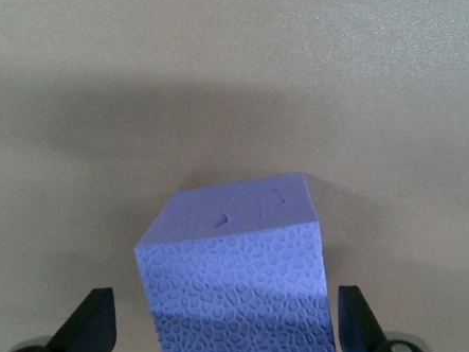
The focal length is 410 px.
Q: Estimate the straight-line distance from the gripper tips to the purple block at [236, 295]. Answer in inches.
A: 1.4 in
